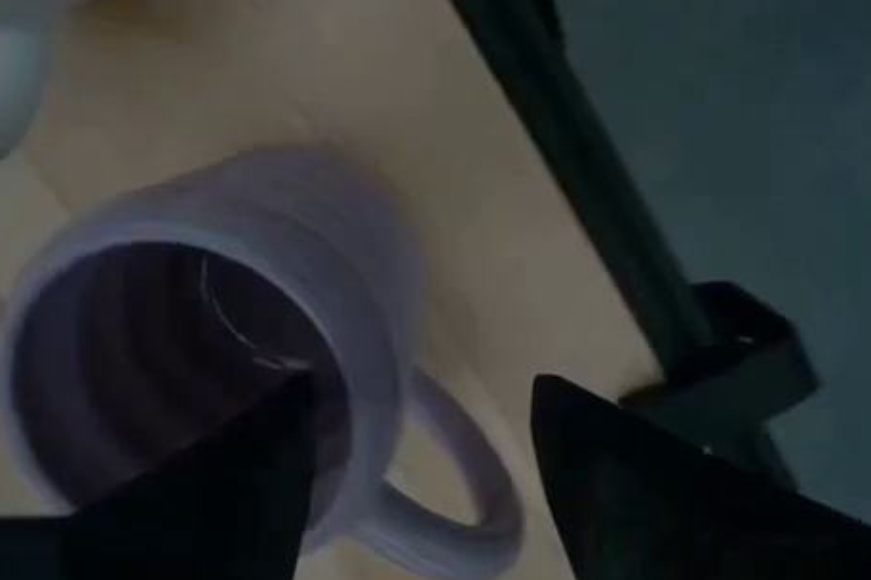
1. Measuring horizontal pixel position from the image's left edge, is the mug located at (x=232, y=282) nearer to that edge than the handle located at (x=447, y=550)?
(A) no (B) yes
(B) yes
2. If you cropped rows off the top of the photo one at a time, which of the handle located at (x=447, y=550) or the mug located at (x=232, y=282) would disappear first?
(A) the mug (B) the handle
(A) the mug
3. Using top-left origin pixel coordinates, which of the mug located at (x=232, y=282) or the handle located at (x=447, y=550) has the minimum vertical coordinate?
(A) the mug (B) the handle
(A) the mug
4. Would the mug located at (x=232, y=282) have to move rightward in the image to sit directly above or below the handle located at (x=447, y=550)?
(A) no (B) yes
(B) yes
5. If the mug located at (x=232, y=282) gets picked up only if it is not farther from the camera than the handle located at (x=447, y=550), does the mug located at (x=232, y=282) get picked up?
(A) yes (B) no
(B) no
